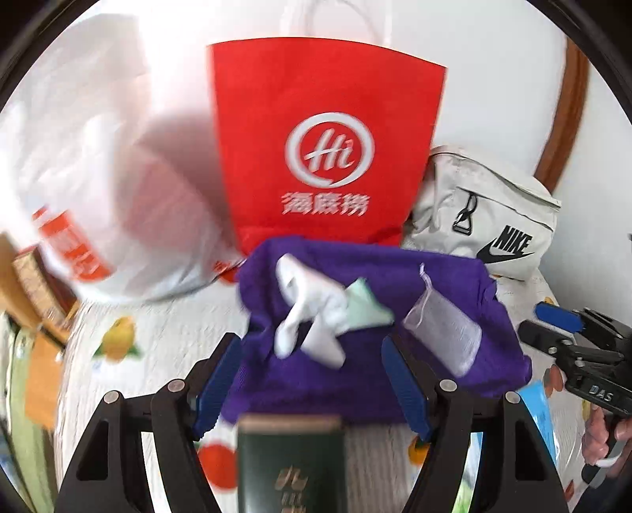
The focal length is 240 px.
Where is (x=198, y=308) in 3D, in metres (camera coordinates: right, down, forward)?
(-0.139, 0.042, 0.272)

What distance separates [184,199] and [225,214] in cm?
7.6

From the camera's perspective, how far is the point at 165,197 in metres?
0.200

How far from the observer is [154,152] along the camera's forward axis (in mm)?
188

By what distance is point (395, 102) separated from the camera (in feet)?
0.588

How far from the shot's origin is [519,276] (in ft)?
1.109

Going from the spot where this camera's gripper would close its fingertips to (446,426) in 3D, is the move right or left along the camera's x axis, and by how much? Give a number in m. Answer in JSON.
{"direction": "right", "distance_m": 0.040}

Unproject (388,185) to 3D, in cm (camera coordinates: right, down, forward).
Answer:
(8.7, -10.1, 25.3)

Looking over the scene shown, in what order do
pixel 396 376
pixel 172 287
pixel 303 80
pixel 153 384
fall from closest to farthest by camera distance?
1. pixel 396 376
2. pixel 303 80
3. pixel 153 384
4. pixel 172 287

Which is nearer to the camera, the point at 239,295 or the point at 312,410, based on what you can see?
the point at 312,410

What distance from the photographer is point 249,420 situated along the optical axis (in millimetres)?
150

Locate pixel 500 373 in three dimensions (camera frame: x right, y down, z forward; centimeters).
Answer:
(24.0, 12.6, 22.1)

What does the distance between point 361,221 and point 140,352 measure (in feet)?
1.036

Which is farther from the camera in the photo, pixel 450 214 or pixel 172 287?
pixel 450 214

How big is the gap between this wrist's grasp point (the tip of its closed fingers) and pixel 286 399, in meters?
0.104

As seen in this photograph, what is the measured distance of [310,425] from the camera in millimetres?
151

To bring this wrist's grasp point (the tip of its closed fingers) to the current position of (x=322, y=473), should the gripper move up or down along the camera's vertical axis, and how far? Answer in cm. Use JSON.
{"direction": "down", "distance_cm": 10.4}

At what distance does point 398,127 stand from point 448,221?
0.173m

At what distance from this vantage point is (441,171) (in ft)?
0.953

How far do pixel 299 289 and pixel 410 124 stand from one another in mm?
202

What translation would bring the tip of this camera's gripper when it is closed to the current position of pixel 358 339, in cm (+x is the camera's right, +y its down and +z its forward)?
(5.1, 3.6, 12.7)

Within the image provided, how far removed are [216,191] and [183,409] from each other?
0.336 metres

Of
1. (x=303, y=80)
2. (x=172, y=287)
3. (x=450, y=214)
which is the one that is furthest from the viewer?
(x=450, y=214)

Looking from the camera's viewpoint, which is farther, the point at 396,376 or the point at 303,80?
the point at 303,80

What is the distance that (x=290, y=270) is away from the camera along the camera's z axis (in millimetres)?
249

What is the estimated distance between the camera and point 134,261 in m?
0.190

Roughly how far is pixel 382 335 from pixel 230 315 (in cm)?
17.8
